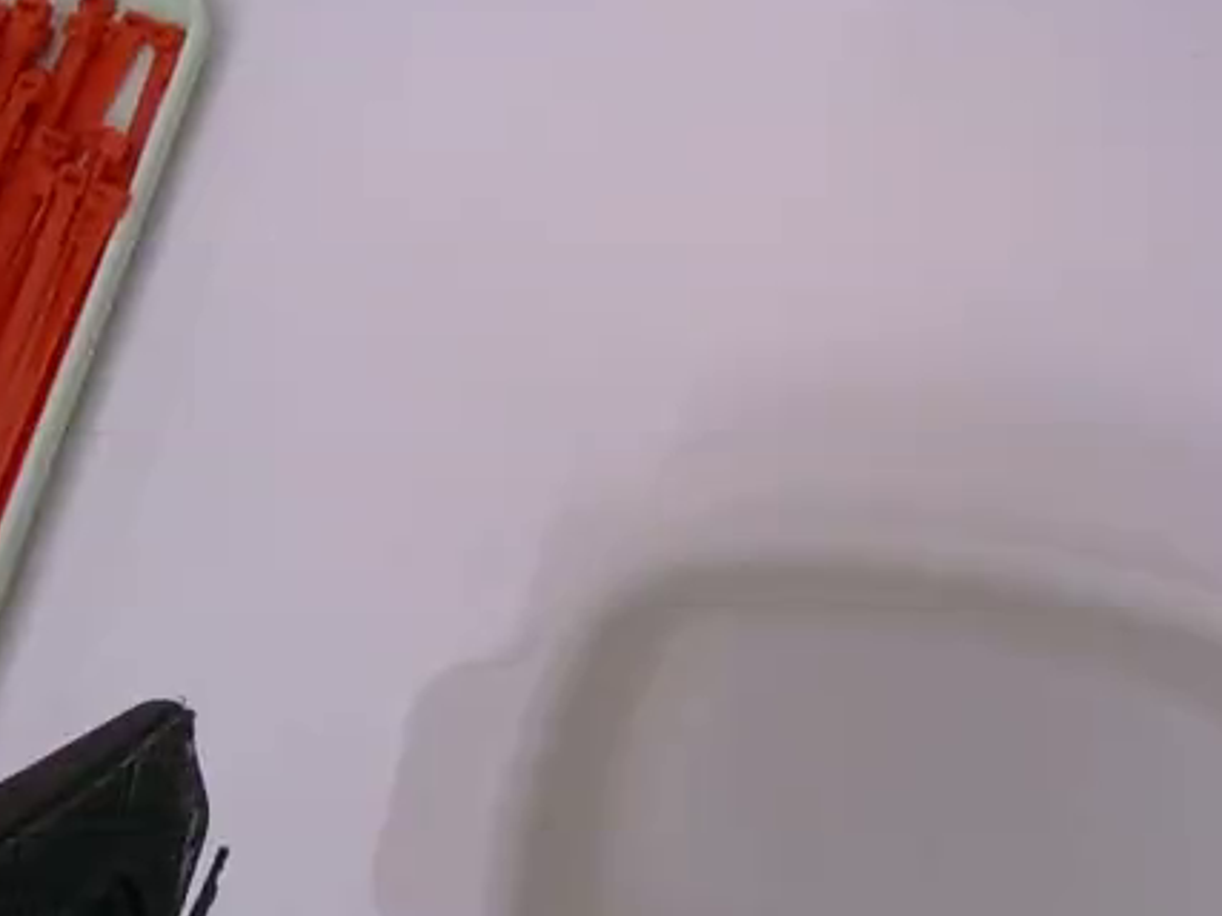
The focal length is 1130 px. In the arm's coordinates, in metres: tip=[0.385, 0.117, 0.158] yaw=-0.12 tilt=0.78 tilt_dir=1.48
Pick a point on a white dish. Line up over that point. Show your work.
White dish: at (920, 777)
Going straight down, the gripper lands at: (777, 734)
Gap right in the image ≈ 0.034 m
Gap up in the image ≈ -0.010 m
Image right, in the arm's axes = (cos(yaw), sin(yaw)) = (cos(-0.12), sin(-0.12)) = (0.993, -0.120)
Image up, in the arm's axes = (-sin(yaw), cos(yaw)) = (0.120, 0.993)
Move = gap right · image right + gap up · image up = 0.034 · (0.993, -0.120) + (-0.010) · (0.120, 0.993) = (0.033, -0.014) m
Target = tip + move = (0.385, 0.117) + (0.033, -0.014) = (0.418, 0.103) m
Distance to move = √(0.033² + (-0.014)²) = 0.036 m
Lined up to begin with (within 0.02 m)? 0.036 ≥ 0.02, so no
